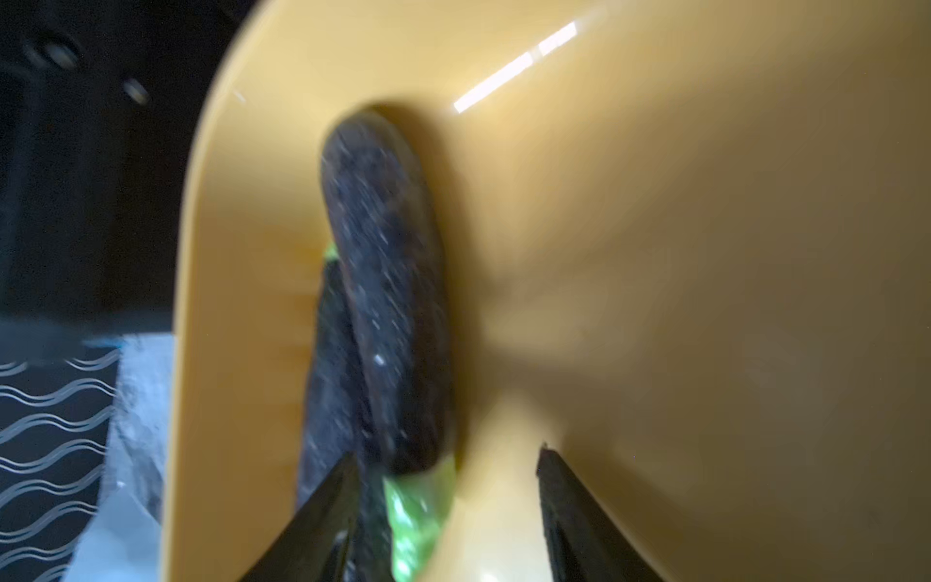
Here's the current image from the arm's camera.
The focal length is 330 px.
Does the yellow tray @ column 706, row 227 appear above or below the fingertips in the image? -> above
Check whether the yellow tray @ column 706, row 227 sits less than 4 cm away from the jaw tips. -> nope
